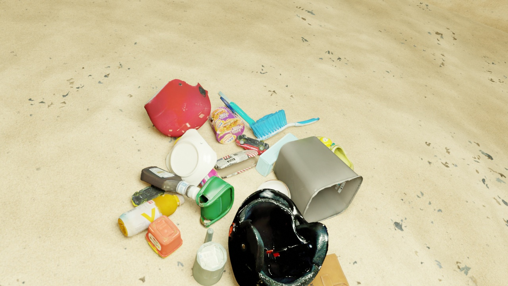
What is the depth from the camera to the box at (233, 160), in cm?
121.3
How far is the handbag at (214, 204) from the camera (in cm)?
106.5
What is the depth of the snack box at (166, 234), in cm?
99.5
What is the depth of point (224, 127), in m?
1.244
